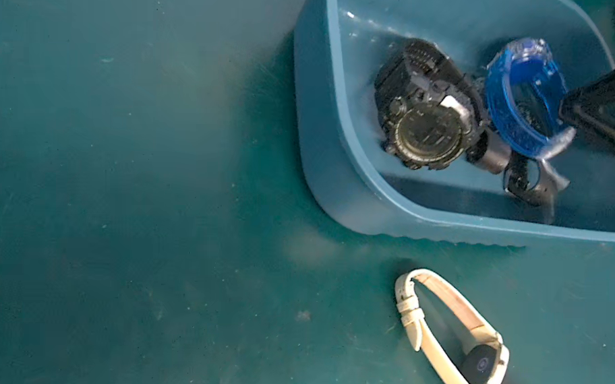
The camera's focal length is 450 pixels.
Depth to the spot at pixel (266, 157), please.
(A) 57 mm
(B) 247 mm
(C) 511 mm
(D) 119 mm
B

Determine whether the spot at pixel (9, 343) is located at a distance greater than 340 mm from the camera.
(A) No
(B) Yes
A

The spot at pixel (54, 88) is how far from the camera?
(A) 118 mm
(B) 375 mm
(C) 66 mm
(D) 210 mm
D

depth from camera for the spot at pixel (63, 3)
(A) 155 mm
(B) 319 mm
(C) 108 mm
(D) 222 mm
D

